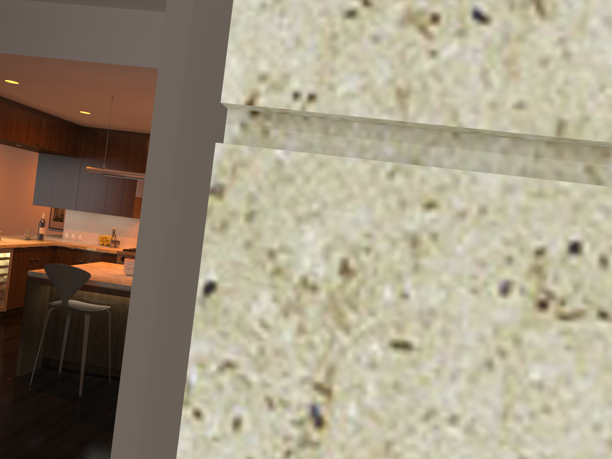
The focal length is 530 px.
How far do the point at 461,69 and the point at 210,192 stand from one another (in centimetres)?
13

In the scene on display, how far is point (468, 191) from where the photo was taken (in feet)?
0.78

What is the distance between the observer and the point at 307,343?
25 cm

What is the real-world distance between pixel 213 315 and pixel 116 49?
161 inches

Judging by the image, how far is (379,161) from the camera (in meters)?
0.24

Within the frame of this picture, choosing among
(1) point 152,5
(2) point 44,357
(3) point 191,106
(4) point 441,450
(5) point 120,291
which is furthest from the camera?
(2) point 44,357

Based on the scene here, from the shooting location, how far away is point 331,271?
245mm

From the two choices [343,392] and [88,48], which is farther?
[88,48]

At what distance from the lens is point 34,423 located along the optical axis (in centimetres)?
368

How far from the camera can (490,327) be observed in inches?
9.3

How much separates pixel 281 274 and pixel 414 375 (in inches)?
3.0

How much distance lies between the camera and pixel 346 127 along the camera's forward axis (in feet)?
0.84

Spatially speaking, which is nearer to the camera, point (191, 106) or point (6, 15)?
point (191, 106)

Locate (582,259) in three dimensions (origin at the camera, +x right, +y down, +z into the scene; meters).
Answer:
(0.12, 0.01, 0.23)

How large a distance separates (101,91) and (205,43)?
510cm

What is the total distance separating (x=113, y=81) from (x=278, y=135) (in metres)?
4.64

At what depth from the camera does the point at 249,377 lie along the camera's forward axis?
25 centimetres

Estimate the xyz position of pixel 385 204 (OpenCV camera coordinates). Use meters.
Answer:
(0.04, -0.01, 0.24)

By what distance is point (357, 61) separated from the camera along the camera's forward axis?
243 millimetres

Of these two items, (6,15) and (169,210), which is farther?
(6,15)

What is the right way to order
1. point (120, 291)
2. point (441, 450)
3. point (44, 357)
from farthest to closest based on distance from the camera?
point (44, 357) → point (120, 291) → point (441, 450)

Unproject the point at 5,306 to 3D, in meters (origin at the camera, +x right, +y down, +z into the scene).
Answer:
(-3.64, 0.94, 6.41)

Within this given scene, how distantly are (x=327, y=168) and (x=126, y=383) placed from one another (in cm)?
20
